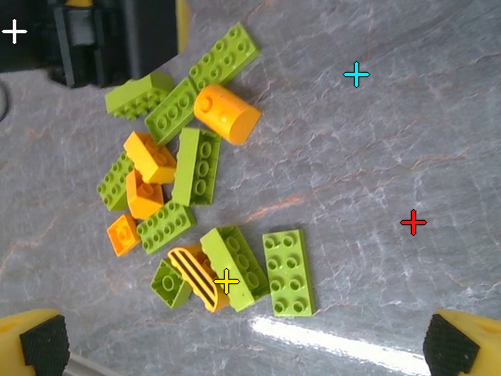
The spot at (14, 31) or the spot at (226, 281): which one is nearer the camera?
the spot at (14, 31)
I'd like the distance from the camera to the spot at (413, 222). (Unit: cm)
23.8 cm
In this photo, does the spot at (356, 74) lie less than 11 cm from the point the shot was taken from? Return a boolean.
false
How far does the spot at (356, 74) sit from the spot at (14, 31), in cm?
21.2 cm
